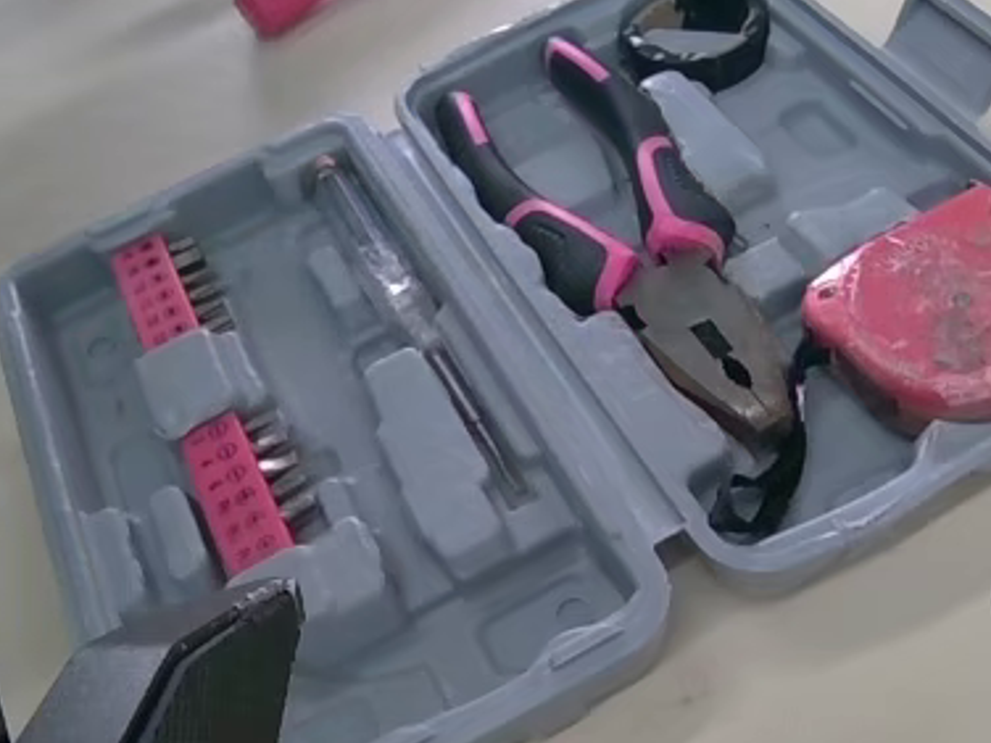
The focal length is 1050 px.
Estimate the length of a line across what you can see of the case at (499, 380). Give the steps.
Physical size ≈ 24.9 cm
Endpoints: (69, 616), (975, 120)
Size in pixels = √((975 − 69)² + (616 − 120)²) = 1033 px
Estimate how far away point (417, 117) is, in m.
0.310
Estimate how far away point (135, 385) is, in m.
0.279
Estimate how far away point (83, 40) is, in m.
0.396
